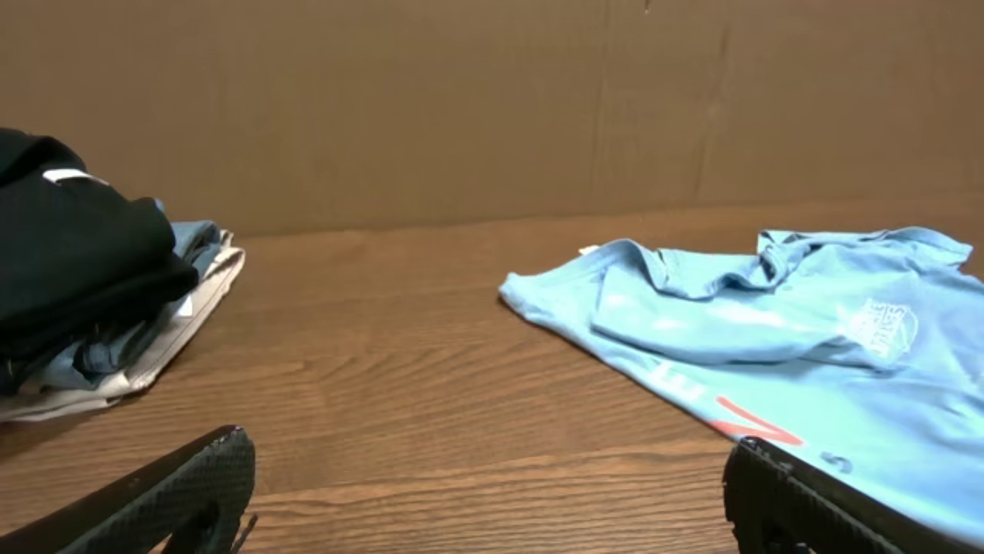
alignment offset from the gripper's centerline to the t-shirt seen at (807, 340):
right 24.7 centimetres and down 14.2 centimetres
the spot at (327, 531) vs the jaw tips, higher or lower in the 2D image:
lower
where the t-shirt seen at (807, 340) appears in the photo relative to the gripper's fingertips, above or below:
above
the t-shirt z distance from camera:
38.9 centimetres
